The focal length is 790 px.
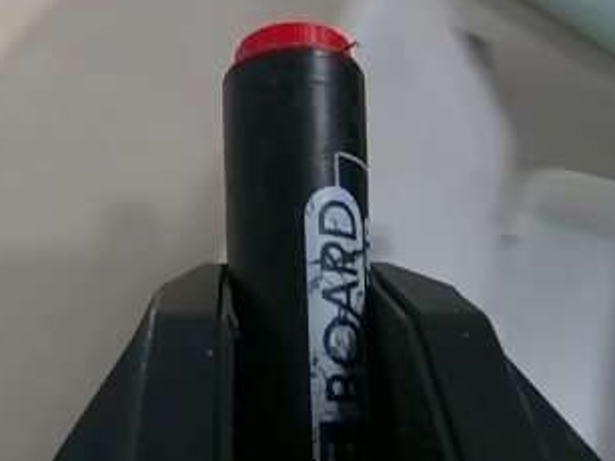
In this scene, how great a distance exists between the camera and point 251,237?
9.2cm

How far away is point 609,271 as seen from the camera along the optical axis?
24.8cm

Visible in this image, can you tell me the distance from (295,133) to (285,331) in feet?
0.078

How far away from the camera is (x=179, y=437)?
6.3cm

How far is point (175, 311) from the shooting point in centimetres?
8.0

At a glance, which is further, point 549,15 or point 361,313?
point 549,15

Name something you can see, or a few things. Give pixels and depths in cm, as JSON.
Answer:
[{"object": "red marker", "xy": [289, 267], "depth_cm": 8.8}]

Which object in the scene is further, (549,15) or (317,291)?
(549,15)

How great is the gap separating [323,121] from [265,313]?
0.024 metres

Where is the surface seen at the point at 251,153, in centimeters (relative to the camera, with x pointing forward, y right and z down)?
(9.5, -0.7, -0.9)

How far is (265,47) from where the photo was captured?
9.9cm

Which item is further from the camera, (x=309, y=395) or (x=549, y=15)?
(x=549, y=15)

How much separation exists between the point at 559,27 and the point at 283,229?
259 mm

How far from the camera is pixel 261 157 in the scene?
3.70 inches

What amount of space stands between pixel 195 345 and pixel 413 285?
0.026 m

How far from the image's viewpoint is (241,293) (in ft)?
0.298

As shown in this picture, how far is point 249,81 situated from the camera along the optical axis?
9.8cm

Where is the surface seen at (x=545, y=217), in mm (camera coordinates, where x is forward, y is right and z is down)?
(261, 76, -4)
